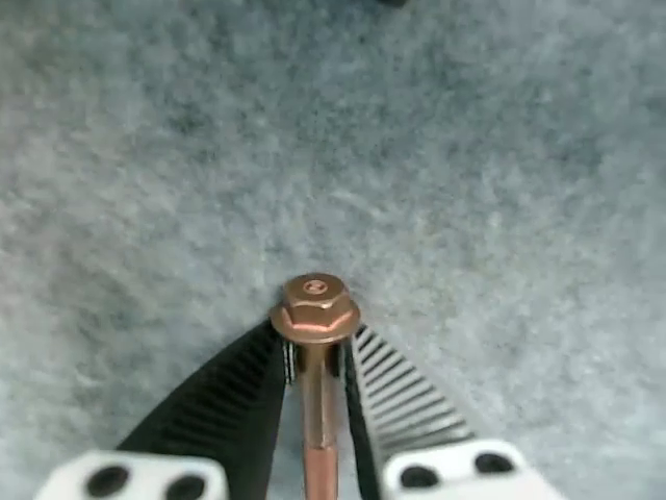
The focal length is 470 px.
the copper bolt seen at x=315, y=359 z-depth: 4 inches
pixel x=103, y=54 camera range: 4 inches
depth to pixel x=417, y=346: 5 inches
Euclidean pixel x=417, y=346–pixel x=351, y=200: 2 inches
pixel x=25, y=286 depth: 4 inches
